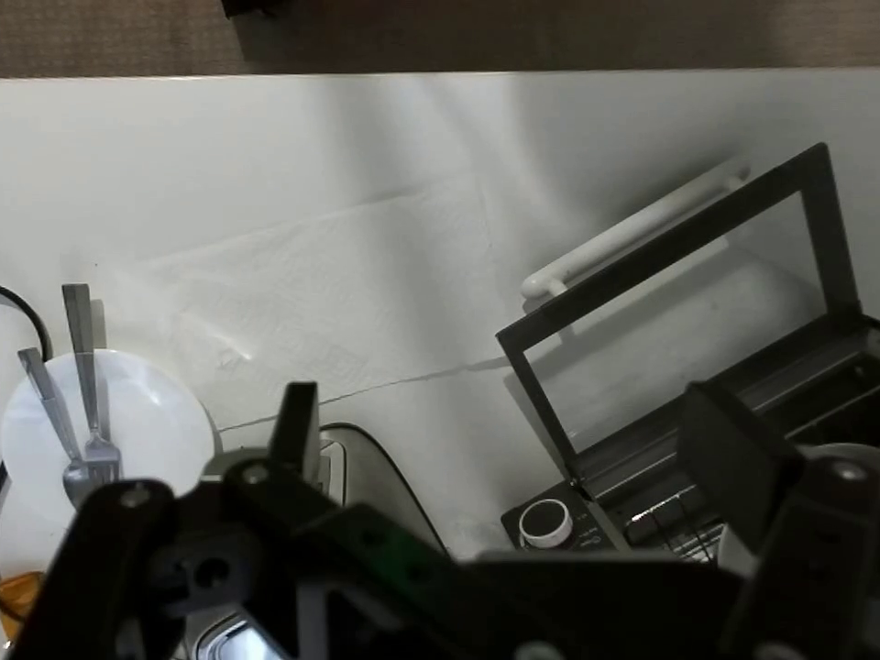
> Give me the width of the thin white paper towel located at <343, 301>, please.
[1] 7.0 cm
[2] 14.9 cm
[2] 14.9 cm
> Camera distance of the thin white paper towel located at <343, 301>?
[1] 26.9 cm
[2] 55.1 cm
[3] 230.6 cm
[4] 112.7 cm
[2] 55.1 cm
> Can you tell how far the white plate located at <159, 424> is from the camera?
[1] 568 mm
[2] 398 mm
[1] 568 mm
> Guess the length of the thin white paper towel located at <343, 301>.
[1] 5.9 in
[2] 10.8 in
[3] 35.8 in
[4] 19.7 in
[2] 10.8 in
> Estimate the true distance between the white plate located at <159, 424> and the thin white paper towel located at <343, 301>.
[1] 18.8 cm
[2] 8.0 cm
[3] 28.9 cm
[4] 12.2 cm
[1] 18.8 cm
